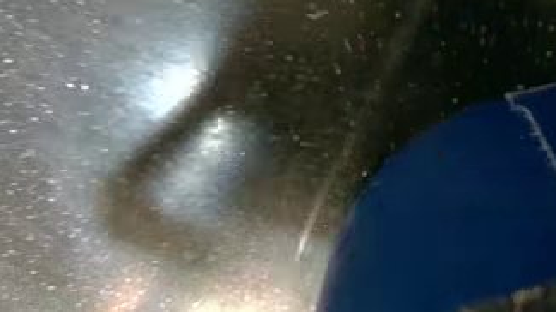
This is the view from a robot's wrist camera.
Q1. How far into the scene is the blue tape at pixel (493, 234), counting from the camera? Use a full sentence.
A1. The camera's distance to the blue tape at pixel (493, 234) comes out to 7.8 centimetres.

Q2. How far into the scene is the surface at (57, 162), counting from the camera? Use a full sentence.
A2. The camera's distance to the surface at (57, 162) comes out to 13.8 centimetres.

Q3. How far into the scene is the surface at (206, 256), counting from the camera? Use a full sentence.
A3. The camera's distance to the surface at (206, 256) comes out to 13.5 centimetres.

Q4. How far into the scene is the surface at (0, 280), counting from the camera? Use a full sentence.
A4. The camera's distance to the surface at (0, 280) comes out to 15.6 centimetres.

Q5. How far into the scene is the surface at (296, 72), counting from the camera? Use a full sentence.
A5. The camera's distance to the surface at (296, 72) comes out to 11.5 centimetres.

